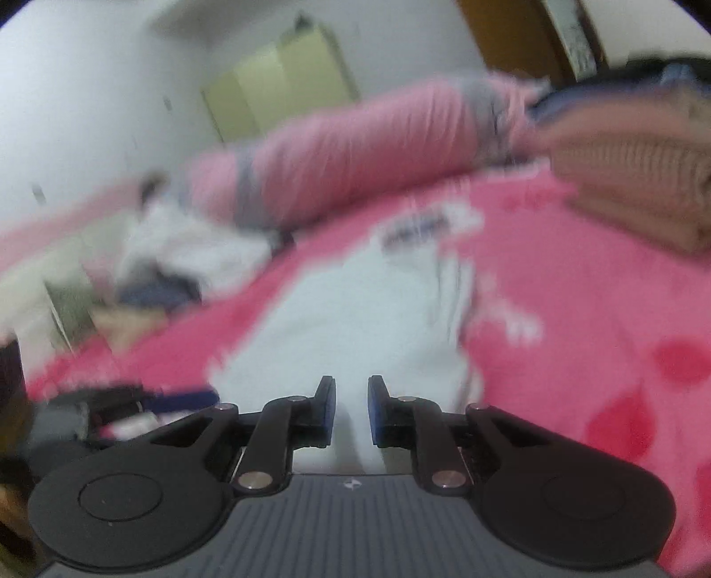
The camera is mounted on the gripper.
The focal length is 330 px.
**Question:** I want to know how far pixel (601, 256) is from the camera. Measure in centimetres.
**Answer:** 25.9

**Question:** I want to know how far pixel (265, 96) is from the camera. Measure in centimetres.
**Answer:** 193.6

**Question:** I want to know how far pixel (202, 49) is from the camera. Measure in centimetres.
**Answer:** 202.0

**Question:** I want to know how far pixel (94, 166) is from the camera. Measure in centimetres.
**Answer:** 117.3

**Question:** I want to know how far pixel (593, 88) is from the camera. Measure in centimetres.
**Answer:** 20.2

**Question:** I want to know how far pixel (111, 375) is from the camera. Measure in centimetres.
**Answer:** 49.2

